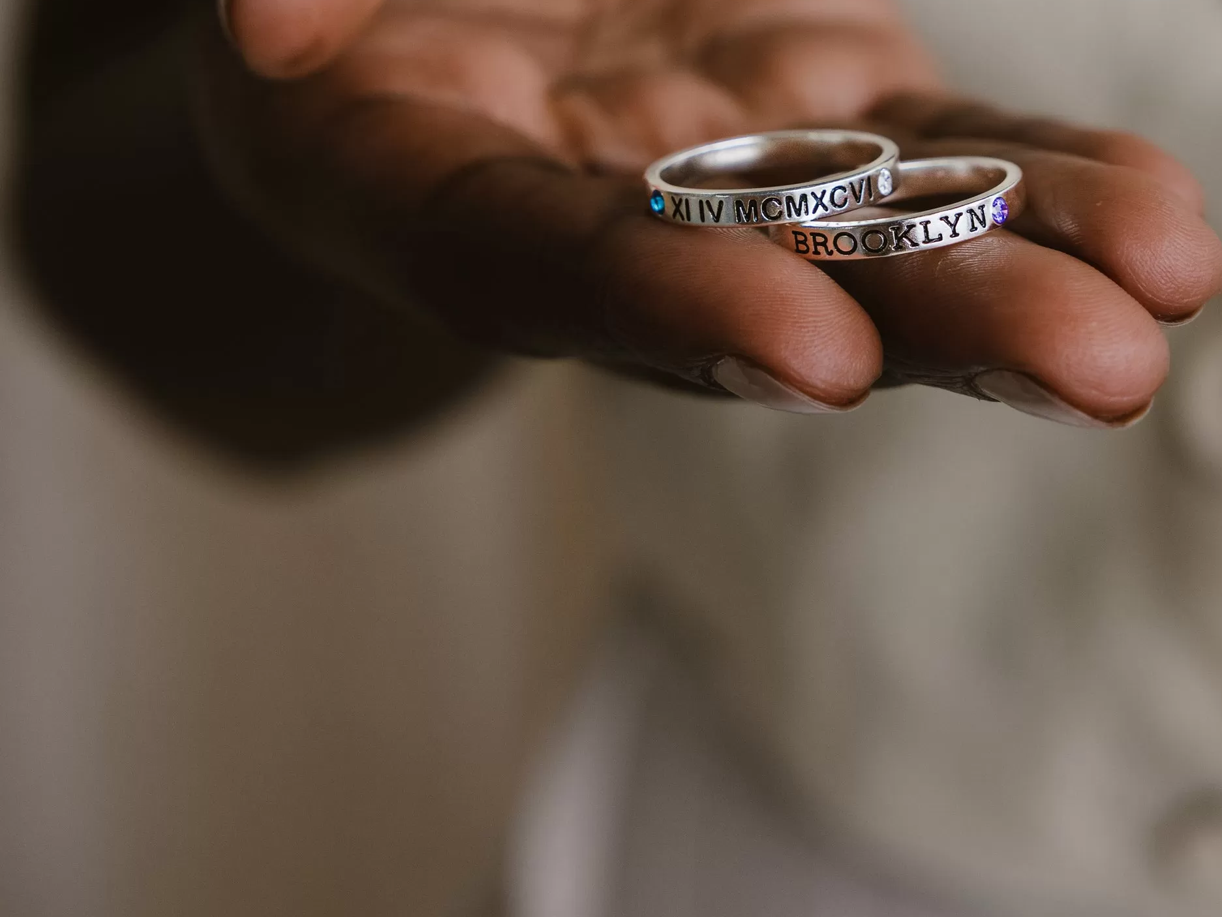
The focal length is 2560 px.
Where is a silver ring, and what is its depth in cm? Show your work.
Location: (767, 156)
Edges: (650, 193), (898, 163)
Apparent size = sqrt((898 - 650)^2 + (193 - 163)^2) = 250 px
Actual size ≈ 2.2 cm
Distance from the camera = focal length * actual size / apparent size = 2560 * 2.2 / 250 = 22.5 cm
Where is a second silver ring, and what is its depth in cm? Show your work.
Location: (926, 215)
Edges: (789, 248), (1023, 181)
Apparent size = sqrt((1023 - 789)^2 + (248 - 181)^2) = 243 px
Actual size ≈ 2.0 cm
Distance from the camera = focal length * actual size / apparent size = 2560 * 2.0 / 243 = 21.1 cm
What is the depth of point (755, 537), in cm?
29.8
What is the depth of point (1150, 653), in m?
0.282
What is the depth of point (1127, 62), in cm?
27.4
